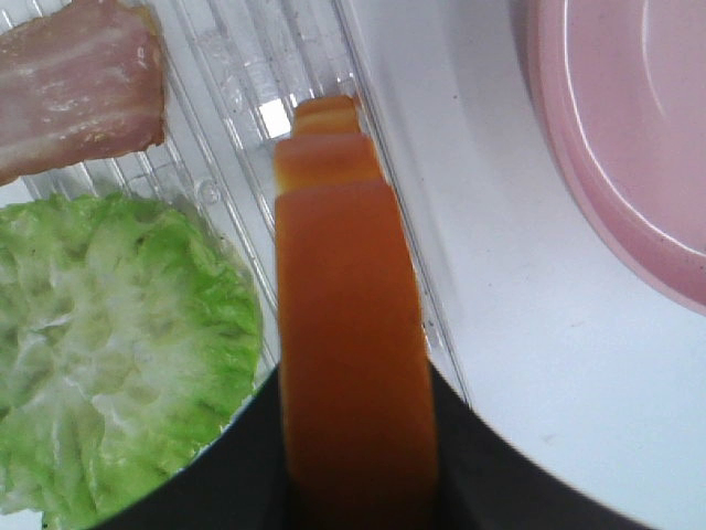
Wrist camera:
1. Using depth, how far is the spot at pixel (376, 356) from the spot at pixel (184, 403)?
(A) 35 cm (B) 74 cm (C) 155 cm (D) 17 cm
D
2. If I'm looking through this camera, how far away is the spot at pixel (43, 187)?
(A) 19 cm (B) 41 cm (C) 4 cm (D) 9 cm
A
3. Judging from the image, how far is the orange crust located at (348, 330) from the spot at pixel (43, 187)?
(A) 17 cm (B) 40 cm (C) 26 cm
A
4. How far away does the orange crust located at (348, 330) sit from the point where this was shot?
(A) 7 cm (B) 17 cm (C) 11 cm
A
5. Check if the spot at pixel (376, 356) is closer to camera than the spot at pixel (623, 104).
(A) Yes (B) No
A
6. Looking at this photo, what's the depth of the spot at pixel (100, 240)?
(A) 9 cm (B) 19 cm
B
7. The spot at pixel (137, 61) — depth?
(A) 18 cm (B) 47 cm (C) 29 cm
A
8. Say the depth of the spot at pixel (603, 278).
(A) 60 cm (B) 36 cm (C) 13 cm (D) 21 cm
D
